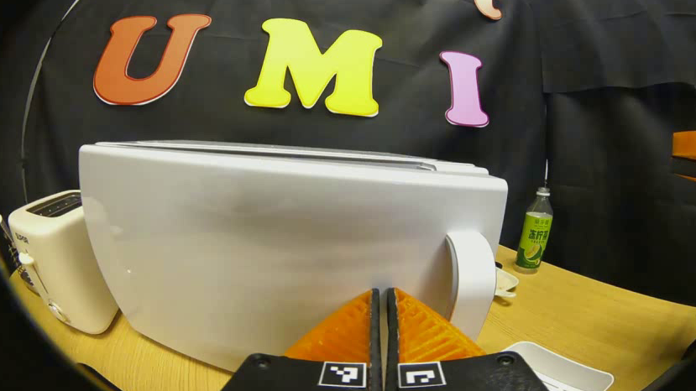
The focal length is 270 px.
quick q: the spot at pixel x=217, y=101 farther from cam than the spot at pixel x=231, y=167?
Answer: yes
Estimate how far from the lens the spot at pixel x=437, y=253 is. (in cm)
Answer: 14.1 centimeters
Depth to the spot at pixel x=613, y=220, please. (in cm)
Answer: 58.6 centimeters
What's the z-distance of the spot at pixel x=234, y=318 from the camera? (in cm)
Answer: 13.1 centimeters
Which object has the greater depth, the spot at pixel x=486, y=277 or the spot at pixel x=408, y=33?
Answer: the spot at pixel x=408, y=33
